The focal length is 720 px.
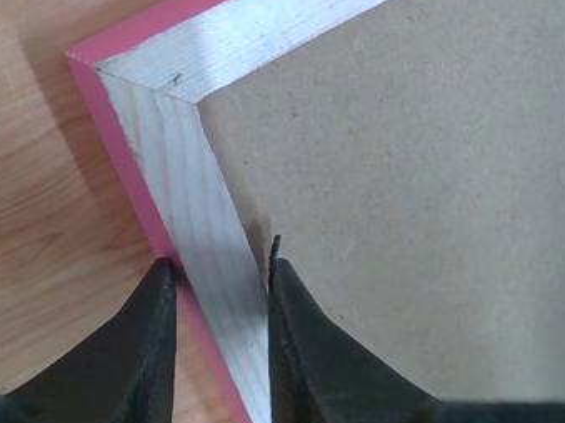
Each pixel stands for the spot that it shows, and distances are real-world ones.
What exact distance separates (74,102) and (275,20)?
41 mm

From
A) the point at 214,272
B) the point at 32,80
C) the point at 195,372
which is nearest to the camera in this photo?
the point at 32,80

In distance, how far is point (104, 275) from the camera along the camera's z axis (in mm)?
148

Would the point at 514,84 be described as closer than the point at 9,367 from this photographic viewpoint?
No

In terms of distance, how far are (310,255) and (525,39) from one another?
0.249 feet

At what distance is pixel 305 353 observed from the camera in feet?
0.304

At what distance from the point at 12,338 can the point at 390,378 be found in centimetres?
8.7

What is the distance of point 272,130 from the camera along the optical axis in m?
0.151

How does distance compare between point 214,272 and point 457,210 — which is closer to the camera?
point 214,272

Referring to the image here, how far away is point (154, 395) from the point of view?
0.077 m

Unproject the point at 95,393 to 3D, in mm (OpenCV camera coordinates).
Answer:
(-20, 19, 76)

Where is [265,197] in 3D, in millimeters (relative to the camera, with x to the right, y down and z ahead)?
(-4, -3, 156)

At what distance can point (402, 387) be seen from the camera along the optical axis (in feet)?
0.271

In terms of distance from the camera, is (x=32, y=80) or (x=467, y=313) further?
(x=467, y=313)

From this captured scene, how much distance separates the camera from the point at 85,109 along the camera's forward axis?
0.134 meters

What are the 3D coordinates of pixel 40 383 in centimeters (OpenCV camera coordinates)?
(-2.8, 2.0, 8.1)

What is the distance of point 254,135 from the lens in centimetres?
14.9

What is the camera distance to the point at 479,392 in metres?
0.218

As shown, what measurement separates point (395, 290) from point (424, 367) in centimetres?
2.8

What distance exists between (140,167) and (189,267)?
24 mm

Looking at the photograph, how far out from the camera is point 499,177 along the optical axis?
0.628 feet

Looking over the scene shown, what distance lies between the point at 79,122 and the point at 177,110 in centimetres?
2.0

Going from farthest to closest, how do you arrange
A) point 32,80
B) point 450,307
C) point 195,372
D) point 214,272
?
point 450,307, point 195,372, point 214,272, point 32,80
